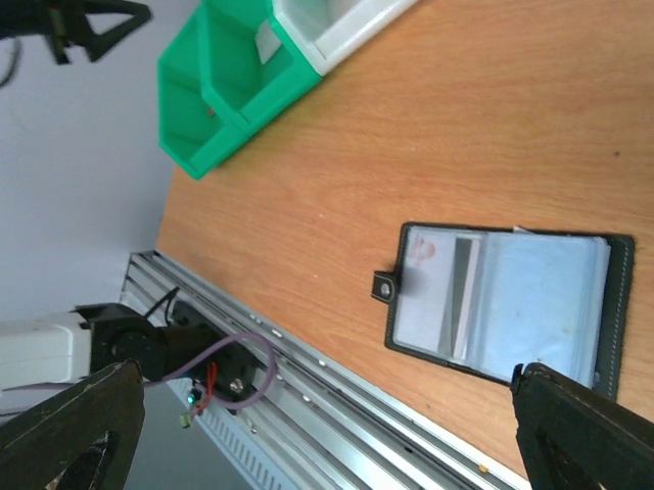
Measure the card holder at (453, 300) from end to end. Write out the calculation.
Real size: about 16.1 cm
Opposite edges: (373, 285), (625, 317)
Size in the image = sqrt((625 - 373)^2 + (317 - 285)^2) = 254 px
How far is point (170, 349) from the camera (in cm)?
43.9
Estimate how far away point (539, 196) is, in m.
0.265
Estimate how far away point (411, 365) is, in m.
0.314
